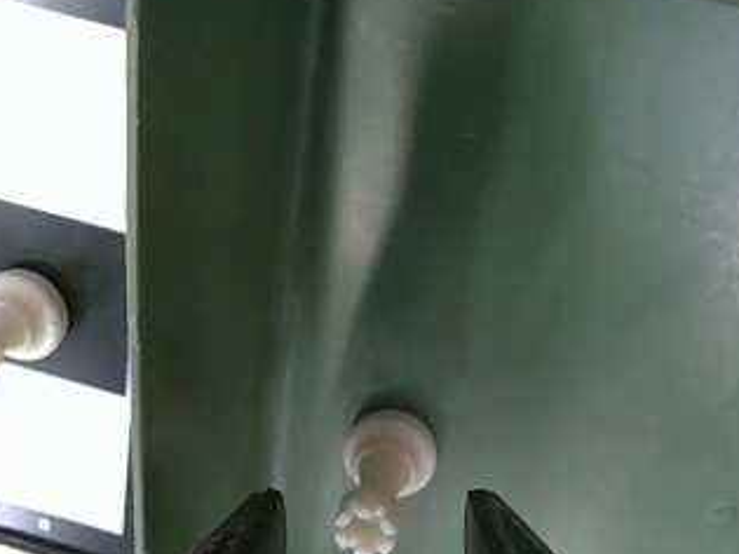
camera proximity the spot at pixel (146,59) vs the spot at pixel (737,409) = The spot at pixel (146,59)
depth at the spot at pixel (315,5) = 14.5 cm
further back: the spot at pixel (322,534) or the spot at pixel (134,311) = The spot at pixel (322,534)
